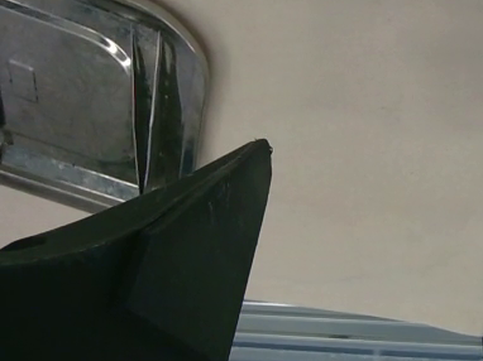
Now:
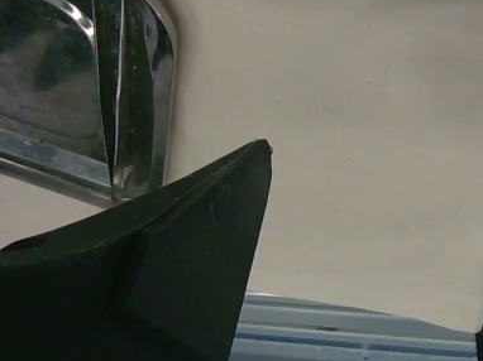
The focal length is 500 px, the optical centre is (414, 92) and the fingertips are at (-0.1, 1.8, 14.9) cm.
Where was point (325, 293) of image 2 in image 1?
[340, 302]
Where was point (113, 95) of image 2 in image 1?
[146, 122]
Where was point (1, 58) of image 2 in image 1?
[44, 91]
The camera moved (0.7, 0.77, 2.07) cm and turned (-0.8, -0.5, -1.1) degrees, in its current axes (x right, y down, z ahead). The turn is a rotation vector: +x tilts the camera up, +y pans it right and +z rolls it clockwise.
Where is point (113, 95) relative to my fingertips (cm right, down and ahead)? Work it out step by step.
Match in image 1: (146, 122)
Lens distortion: small
Corrected for the turn = (146, 122) rotated by (0.8, 0.5, 1.1) degrees = (151, 110)
Parallax in x = 151 − 113 = 38 px
Pixels from centre = 151 − 414 = -263 px
Depth = (focal length × move right − pixels from centre × move ahead) ÷ parallax = (500 × 0.7 − (-263) × 2.07) ÷ 38 = (350 − (-544.41)) ÷ 38 = 894.41 ÷ 38 = 23.5 cm
Right of the camera ≈ -14.4 cm
Down from the camera ≈ 0.2 cm
Offset = (right, down, depth) − fingertips = (-14.4, 0.2, 23.5) − (-0.1, 1.8, 14.9) = (-14.3, -1.6, 8.6) cm
Between the fingers? no
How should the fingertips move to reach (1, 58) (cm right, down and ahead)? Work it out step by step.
Match in image 1: (44, 91)
Lens distortion: small
Corrected for the turn = (44, 91) rotated by (0.8, 0.5, 1.1) degrees = (51, 77)
Parallax in x = 51 − 1 = 50 px
Pixels from centre = 51 − 414 = -363 px
Depth = (focal length × move right − pixels from centre × move ahead) ÷ parallax = (500 × 0.7 − (-363) × 2.07) ÷ 50 = (350 − (-751.41)) ÷ 50 = 1101.41 ÷ 50 = 22.0 cm
Right of the camera ≈ -18.5 cm
Down from the camera ≈ -1.5 cm
Offset = (right, down, depth) − fingertips = (-18.5, -1.5, 22.0) − (-0.1, 1.8, 14.9) = (-18.4, -3.3, 7.1) cm
Between the fingers? no
